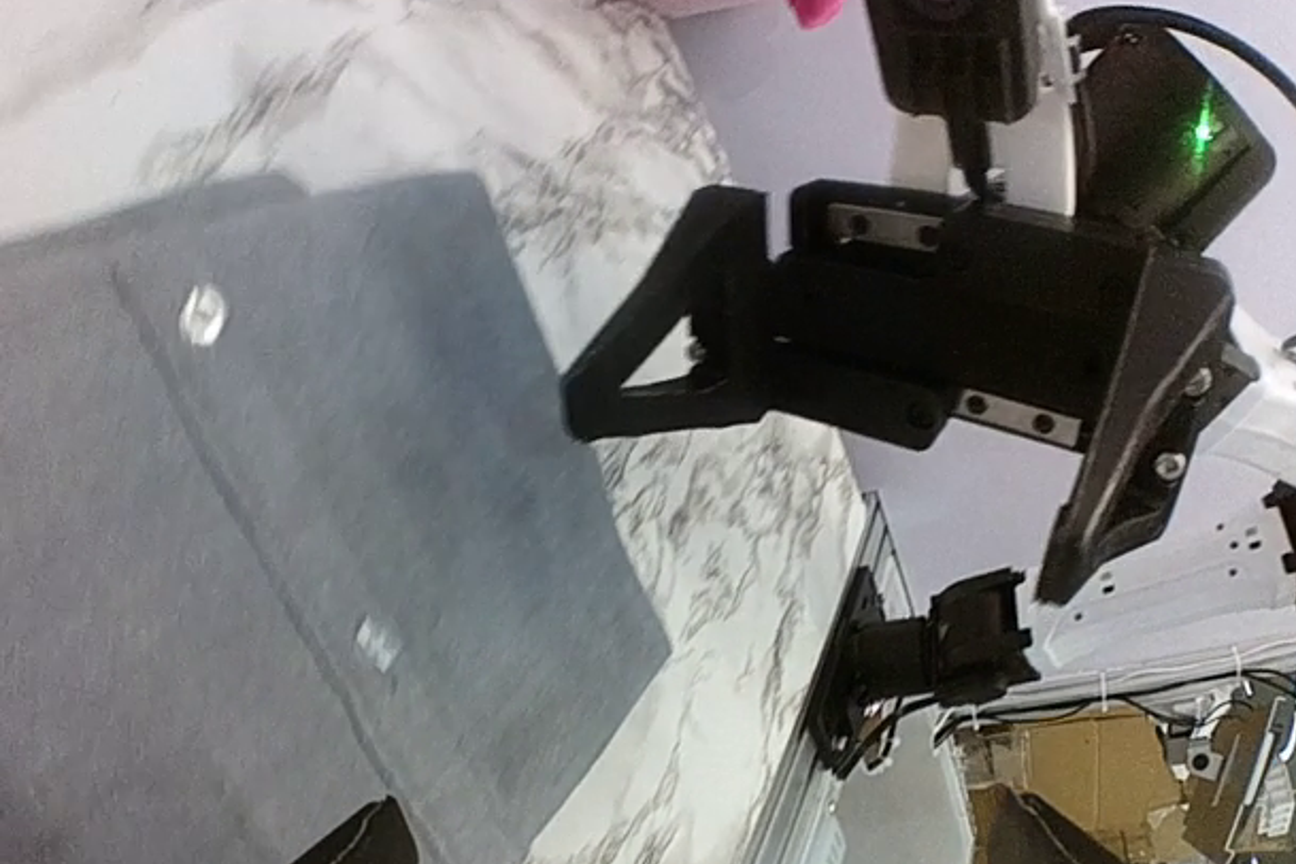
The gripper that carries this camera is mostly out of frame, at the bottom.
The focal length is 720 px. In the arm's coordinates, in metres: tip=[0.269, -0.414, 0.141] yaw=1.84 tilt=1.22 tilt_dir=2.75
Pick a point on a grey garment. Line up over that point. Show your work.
Grey garment: at (343, 467)
Where the gripper would land: (268, 784)
Offset right in the image ≈ 0.011 m
Offset up in the image ≈ 0.097 m
Image right, in the arm's axes = (cos(yaw), sin(yaw)) = (cos(1.84), sin(1.84)) = (-0.266, 0.964)
Image up, in the arm's axes = (-sin(yaw), cos(yaw)) = (-0.964, -0.266)
Move = offset right · image right + offset up · image up = 0.011 · (-0.266, 0.964) + 0.097 · (-0.964, -0.266) = (-0.096, -0.015) m
New position = tip + move = (0.269, -0.414) + (-0.096, -0.015) = (0.173, -0.429) m
Length of the move = √((-0.096)² + (-0.015)²) = 0.097 m
Already lined up (within 0.02 m)? 0.097 ≥ 0.02, so no
